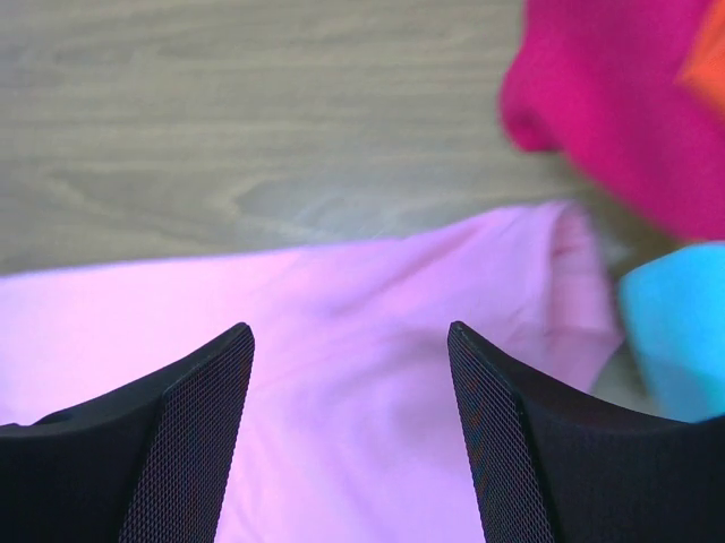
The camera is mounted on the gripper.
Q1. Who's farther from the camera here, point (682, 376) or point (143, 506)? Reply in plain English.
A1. Of point (682, 376) and point (143, 506), the more remote from the camera is point (682, 376).

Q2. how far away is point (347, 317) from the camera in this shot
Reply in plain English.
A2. The depth of point (347, 317) is 0.243 meters.

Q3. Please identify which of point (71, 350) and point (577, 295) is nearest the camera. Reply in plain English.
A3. Point (71, 350) and point (577, 295) differ in depth, and the closer of them is point (577, 295).

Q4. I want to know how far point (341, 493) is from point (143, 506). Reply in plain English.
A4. The straight-line distance between point (341, 493) and point (143, 506) is 0.188 meters.

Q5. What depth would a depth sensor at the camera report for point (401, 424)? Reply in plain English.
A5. Point (401, 424) appears at a camera distance of 0.231 meters.

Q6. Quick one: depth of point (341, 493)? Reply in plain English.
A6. The distance between the lens and point (341, 493) is 0.245 meters.

